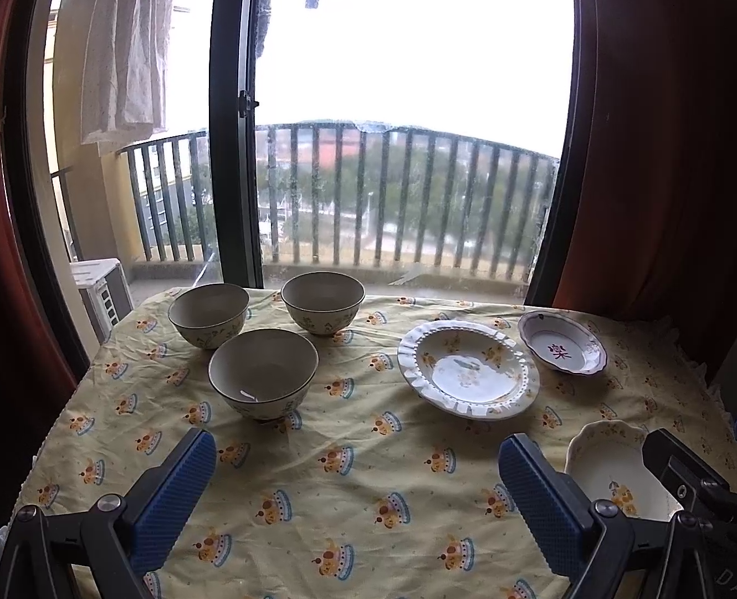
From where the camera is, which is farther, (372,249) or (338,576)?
(372,249)

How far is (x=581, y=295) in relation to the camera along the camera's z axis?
0.668 meters

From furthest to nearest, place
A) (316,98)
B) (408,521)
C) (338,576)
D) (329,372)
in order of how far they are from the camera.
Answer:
(316,98) > (329,372) > (408,521) > (338,576)

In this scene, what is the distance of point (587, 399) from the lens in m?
0.437

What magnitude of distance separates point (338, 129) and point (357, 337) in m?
0.457

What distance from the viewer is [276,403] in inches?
12.65

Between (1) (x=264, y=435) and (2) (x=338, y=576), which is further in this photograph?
(1) (x=264, y=435)

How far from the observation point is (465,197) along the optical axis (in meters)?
0.747

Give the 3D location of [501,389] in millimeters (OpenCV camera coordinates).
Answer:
(184, 120, 434)

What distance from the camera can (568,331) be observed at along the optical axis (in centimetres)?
56.6

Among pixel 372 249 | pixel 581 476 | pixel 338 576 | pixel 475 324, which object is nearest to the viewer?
pixel 338 576

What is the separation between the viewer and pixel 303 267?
2.765 ft

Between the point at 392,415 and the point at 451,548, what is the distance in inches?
7.05

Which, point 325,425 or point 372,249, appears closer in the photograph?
point 325,425

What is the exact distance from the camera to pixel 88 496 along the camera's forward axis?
0.233 m

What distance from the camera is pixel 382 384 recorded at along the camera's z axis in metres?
0.447

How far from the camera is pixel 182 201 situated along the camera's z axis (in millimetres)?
2094

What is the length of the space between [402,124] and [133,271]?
2.457m

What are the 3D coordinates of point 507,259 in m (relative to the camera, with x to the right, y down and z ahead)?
(0.351, -0.108, 0.815)

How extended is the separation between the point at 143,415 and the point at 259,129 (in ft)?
2.030

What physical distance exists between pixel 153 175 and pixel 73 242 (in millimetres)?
852

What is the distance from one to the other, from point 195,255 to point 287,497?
240.3 centimetres

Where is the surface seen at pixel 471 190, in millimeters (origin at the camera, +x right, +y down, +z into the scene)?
(237, -255, 738)
